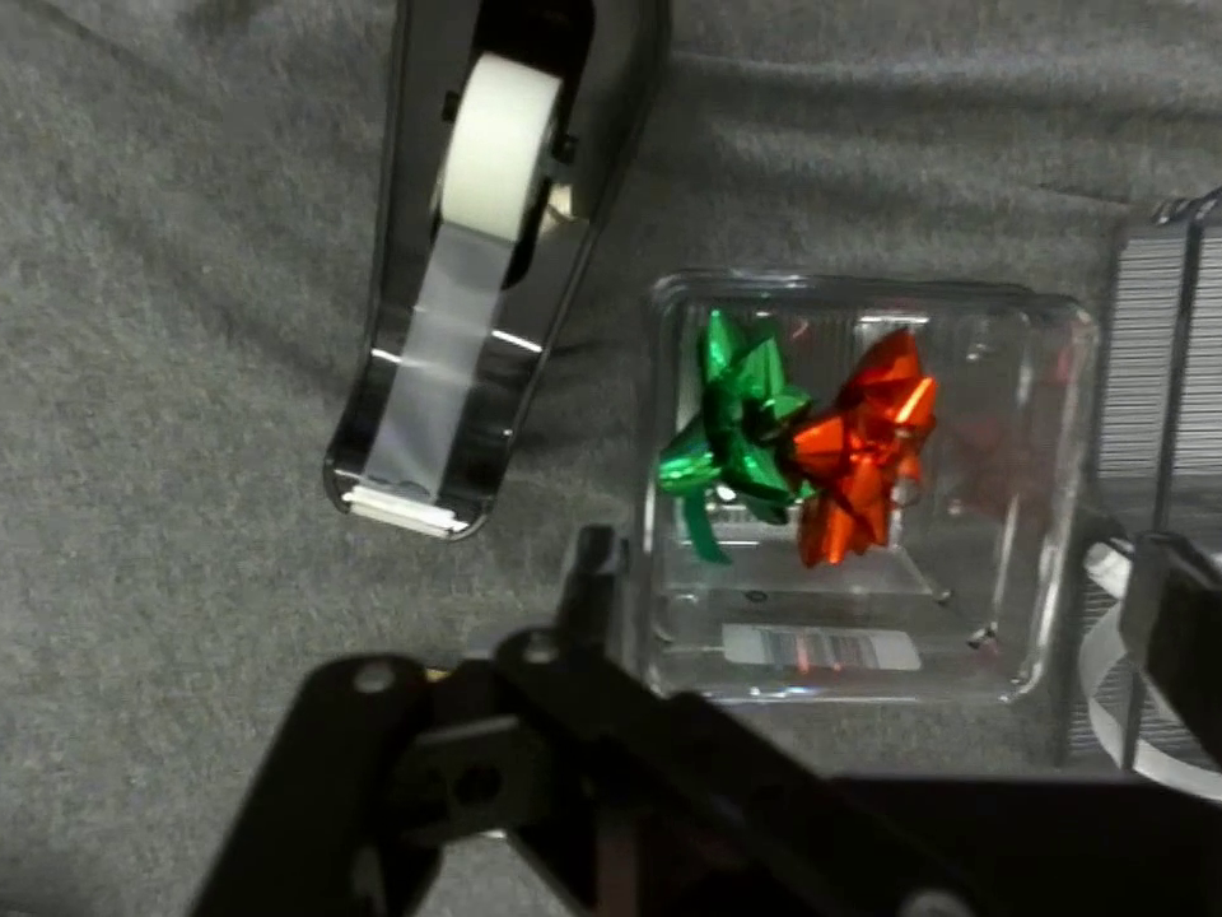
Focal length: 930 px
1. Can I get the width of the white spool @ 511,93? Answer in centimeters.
Approx. 2.2cm
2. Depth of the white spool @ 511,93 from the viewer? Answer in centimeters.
Approx. 22.4cm
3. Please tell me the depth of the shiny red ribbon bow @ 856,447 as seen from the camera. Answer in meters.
Approx. 0.237m
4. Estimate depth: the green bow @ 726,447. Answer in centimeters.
Approx. 23.0cm
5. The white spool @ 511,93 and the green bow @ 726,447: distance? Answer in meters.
Approx. 0.100m
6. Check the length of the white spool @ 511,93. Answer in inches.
Approx. 1.6in
